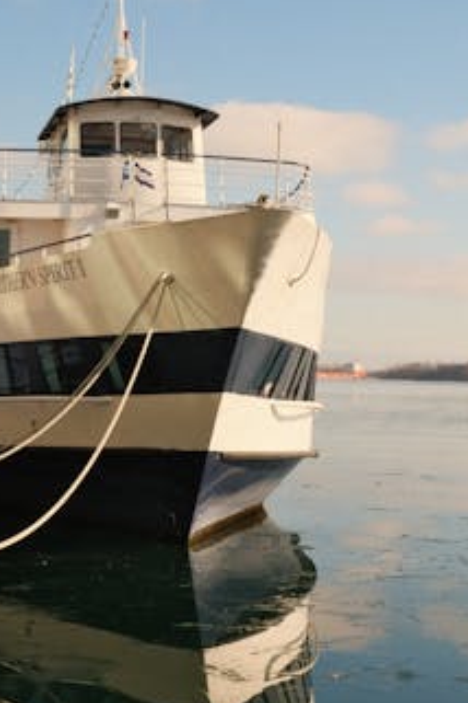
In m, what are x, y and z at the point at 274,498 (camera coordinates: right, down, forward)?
(0.97, 3.65, 28.80)

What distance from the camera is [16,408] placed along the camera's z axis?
680 inches

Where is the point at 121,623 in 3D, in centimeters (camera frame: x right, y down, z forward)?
(-138, 325, 1379)

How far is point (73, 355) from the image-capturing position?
16.4 m

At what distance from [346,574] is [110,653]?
21.4 feet

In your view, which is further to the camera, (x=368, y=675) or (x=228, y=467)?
(x=228, y=467)

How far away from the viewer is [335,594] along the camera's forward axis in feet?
54.3

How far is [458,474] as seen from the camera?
35.8m

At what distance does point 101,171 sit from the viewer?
799 inches

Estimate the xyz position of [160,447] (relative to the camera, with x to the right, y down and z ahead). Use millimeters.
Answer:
(-1071, 1380, 16330)

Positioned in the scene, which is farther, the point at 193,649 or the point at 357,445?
the point at 357,445

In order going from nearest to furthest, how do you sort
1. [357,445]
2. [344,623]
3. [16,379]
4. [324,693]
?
[324,693]
[344,623]
[16,379]
[357,445]

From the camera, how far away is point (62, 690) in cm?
1085

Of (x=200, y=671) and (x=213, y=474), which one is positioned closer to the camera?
(x=200, y=671)

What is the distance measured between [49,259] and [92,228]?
1.86 metres

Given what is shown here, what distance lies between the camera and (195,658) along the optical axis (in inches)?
490

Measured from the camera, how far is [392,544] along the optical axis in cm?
2137

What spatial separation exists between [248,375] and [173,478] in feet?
6.06

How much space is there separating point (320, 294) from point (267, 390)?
3.00 meters

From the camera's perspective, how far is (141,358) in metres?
15.4

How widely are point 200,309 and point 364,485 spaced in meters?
17.6

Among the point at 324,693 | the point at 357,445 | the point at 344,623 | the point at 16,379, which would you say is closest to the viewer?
the point at 324,693

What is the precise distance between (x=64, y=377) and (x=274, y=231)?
3884mm
